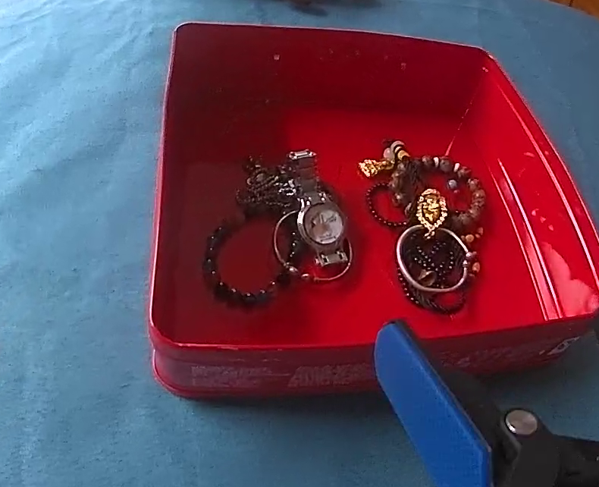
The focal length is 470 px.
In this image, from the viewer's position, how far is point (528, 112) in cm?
29.9

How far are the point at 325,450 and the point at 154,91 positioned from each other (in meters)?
0.279

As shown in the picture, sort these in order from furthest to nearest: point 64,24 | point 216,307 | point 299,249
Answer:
point 64,24, point 299,249, point 216,307

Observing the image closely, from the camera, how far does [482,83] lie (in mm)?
350

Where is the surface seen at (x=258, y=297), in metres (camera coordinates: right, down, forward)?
(-0.021, 0.029, 0.252)

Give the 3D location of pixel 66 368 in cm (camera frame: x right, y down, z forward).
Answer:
(-11.4, 6.6, 20.9)

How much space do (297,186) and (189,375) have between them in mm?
137

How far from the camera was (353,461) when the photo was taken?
0.704 feet

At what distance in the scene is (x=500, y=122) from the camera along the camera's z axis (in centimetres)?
33.6

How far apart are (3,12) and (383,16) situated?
42.1 centimetres

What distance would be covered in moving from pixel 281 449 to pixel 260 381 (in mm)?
43

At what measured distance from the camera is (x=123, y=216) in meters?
0.267

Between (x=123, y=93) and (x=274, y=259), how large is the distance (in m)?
0.181

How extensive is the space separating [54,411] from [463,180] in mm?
305

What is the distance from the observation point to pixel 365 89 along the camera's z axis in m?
0.354

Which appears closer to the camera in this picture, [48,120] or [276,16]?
[48,120]

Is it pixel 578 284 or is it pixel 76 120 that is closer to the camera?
pixel 578 284

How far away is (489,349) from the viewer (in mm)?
209

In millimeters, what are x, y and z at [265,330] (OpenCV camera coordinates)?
(-17, 46, 246)

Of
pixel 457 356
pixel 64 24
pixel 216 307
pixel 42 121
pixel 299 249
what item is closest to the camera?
pixel 457 356

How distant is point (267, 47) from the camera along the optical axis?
312 millimetres

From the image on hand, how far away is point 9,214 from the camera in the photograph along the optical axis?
0.817 feet

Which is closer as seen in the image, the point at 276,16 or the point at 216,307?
the point at 216,307
